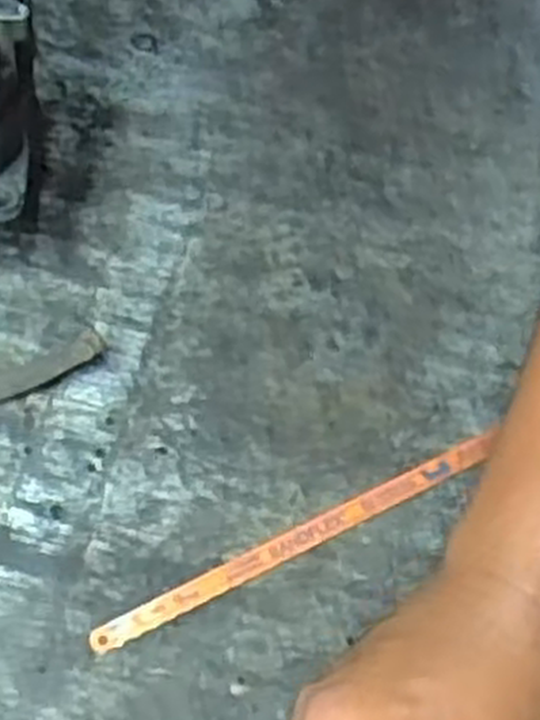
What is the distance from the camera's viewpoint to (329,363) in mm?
586

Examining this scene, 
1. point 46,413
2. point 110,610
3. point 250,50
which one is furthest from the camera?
point 250,50

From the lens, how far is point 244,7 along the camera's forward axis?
0.740m

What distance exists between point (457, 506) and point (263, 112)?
0.298 metres

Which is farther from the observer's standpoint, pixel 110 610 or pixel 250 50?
pixel 250 50

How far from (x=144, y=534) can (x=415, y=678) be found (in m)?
0.199

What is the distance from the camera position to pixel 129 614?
496mm

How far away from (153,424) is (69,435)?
45mm

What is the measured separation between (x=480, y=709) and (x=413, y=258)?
0.333m

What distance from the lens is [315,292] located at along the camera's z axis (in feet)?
2.004

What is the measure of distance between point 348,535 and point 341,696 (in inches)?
6.88

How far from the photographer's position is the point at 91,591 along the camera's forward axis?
0.501m

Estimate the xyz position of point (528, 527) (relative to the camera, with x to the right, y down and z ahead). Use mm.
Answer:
(95, 62, 388)

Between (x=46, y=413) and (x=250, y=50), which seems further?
(x=250, y=50)

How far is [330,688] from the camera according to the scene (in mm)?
365

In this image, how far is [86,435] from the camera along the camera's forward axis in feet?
1.793

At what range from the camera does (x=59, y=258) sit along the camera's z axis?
60.5cm

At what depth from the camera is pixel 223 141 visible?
0.668 meters

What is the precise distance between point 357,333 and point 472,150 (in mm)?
173

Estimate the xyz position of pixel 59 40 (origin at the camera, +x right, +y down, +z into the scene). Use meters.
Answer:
(-0.146, -0.221, 0.702)

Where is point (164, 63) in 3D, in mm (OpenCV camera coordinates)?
(-73, -204, 704)

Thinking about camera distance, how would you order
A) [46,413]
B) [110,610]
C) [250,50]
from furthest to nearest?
[250,50] → [46,413] → [110,610]
